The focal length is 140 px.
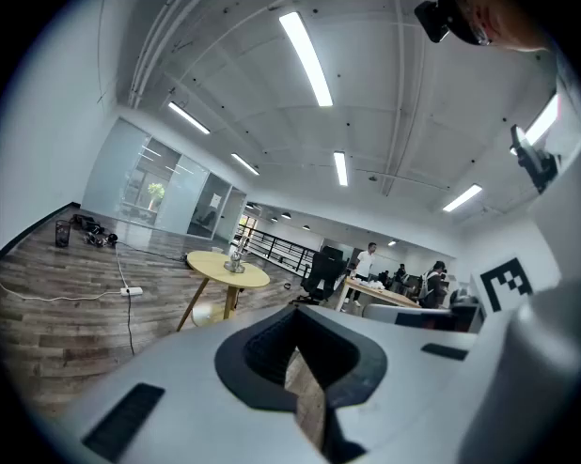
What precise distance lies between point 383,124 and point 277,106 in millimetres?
2320

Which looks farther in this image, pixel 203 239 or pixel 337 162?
pixel 203 239

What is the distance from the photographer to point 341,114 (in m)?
2.303

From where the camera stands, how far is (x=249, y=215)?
21.777ft

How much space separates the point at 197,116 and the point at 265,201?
383.2cm

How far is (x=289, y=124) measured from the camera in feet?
10.276

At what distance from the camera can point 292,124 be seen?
3118mm

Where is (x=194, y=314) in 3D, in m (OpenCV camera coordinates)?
(-0.772, 0.653, 0.920)

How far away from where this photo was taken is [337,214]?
4450 millimetres

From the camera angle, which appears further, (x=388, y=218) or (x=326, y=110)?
(x=388, y=218)

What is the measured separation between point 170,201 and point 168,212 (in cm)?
35.4

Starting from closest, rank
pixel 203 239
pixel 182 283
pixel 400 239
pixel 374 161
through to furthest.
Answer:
pixel 182 283
pixel 374 161
pixel 400 239
pixel 203 239

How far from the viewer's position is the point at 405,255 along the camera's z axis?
16.811 feet

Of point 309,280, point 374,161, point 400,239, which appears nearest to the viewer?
point 309,280

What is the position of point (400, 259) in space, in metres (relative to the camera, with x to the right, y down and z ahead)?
(4.781, 1.198, 5.167)

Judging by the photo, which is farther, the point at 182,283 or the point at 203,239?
the point at 203,239

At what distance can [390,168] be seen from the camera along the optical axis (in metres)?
3.032

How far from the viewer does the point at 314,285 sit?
212.3 centimetres

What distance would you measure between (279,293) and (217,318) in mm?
1758

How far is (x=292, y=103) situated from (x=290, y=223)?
4713 mm

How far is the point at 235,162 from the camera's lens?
513.0cm

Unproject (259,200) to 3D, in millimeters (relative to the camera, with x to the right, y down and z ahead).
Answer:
(-1275, -1316, 5805)

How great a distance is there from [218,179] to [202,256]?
15.897 feet
